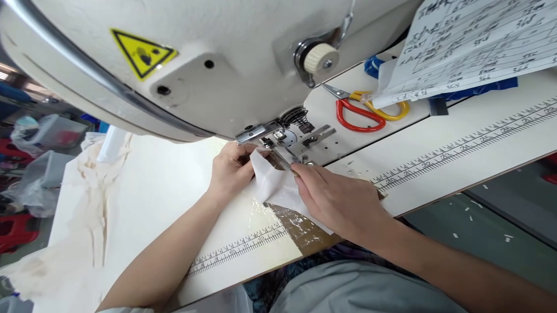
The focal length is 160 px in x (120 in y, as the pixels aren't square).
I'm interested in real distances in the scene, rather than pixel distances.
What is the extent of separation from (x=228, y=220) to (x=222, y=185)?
90 millimetres

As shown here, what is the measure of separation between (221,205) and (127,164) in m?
0.33

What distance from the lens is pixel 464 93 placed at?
20.6cm

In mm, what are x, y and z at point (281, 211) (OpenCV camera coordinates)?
(4, 106, 232)

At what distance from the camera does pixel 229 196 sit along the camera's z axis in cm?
22.3

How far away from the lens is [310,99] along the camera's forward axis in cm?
29.3

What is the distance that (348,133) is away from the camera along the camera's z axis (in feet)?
0.82

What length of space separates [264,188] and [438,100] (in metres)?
0.30

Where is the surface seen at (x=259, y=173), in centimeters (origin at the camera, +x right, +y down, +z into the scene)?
(-2.8, 3.3, 22.6)

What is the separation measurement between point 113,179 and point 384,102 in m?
0.57

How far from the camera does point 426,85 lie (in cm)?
15.9

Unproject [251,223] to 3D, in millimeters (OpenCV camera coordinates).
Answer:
(-41, 133, 238)

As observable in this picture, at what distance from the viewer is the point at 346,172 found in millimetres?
228

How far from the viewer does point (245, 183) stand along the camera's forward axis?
0.23 m

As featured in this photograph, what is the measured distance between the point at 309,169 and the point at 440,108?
219mm

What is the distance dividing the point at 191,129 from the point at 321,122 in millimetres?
229

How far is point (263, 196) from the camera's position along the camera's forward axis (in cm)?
23.5

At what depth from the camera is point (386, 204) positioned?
200mm
